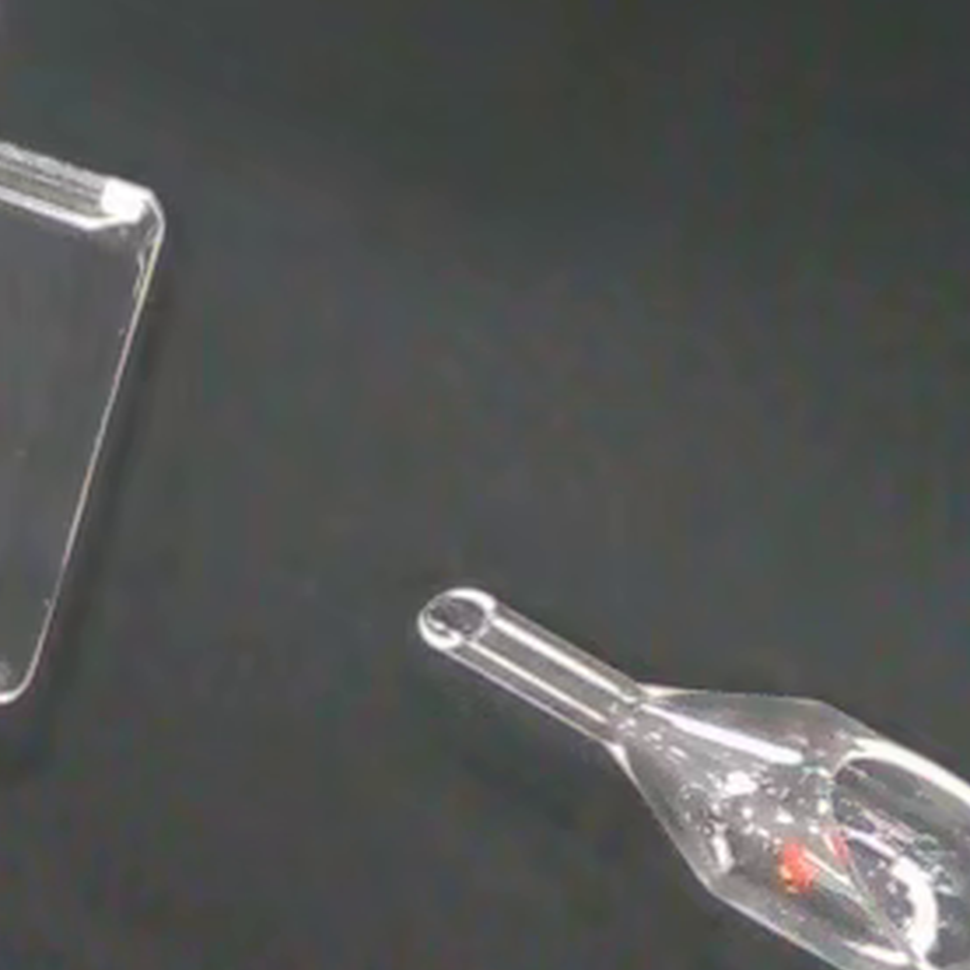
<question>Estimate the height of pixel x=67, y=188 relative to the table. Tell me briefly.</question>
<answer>Measured up from the table, pixel x=67, y=188 is at 0.0 centimetres.</answer>
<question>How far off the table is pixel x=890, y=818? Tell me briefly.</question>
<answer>Pixel x=890, y=818 is 1.5 centimetres above the table.</answer>
